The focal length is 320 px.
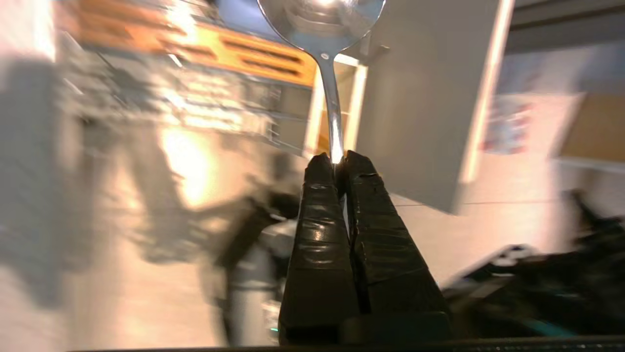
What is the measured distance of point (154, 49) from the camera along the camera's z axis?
15.54 inches

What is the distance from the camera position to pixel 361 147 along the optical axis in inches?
20.12

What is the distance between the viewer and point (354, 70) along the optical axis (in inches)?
19.06

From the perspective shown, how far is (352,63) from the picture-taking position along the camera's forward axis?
480mm

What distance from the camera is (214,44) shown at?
0.413 meters

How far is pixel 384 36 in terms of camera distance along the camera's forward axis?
46.5 centimetres

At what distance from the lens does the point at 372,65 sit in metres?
0.482

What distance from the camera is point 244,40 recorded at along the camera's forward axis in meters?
0.425

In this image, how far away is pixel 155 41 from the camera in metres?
0.390
